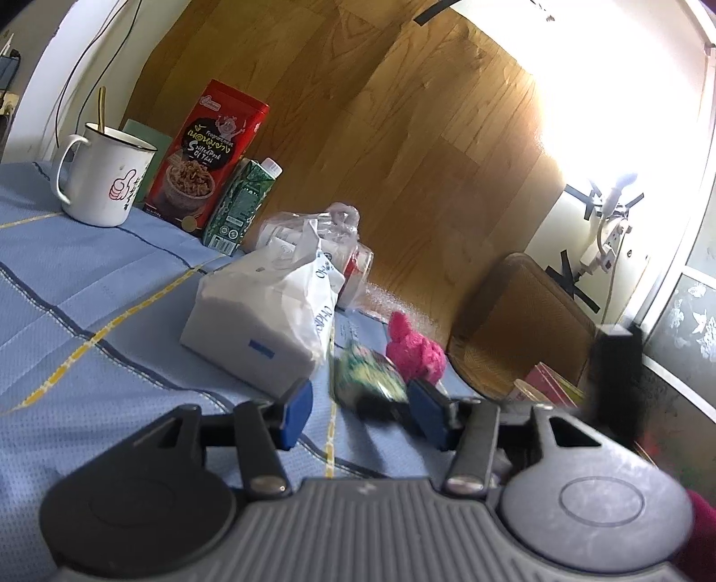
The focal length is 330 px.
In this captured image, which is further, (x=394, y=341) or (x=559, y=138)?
(x=559, y=138)

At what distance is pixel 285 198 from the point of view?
19.47 inches

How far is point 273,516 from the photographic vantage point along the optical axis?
4.9 centimetres

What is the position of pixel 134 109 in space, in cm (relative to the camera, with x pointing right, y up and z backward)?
(-38.4, 32.5, -37.7)

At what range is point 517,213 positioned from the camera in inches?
21.97

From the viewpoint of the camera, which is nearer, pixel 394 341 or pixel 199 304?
pixel 199 304

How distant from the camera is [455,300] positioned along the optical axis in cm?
60.5

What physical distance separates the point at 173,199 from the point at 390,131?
1.116 feet

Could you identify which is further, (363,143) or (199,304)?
(363,143)

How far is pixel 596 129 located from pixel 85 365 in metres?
0.85

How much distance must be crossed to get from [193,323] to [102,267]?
0.328 ft

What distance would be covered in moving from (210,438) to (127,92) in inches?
23.86

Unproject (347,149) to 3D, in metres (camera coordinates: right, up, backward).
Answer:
(-0.030, 0.246, -0.482)

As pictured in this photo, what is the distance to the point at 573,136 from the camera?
0.51m

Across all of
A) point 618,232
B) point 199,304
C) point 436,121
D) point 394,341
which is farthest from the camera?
point 618,232

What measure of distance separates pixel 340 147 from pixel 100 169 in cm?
35.8

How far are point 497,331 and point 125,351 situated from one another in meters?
0.59

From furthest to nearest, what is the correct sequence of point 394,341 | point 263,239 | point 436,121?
point 436,121, point 263,239, point 394,341

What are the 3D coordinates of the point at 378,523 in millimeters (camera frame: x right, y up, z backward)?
(2, -37, -49)

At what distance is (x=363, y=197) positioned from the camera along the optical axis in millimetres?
515

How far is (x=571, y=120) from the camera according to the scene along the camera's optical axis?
0.50m

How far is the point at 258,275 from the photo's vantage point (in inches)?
7.39

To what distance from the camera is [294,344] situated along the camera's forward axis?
7.53 inches
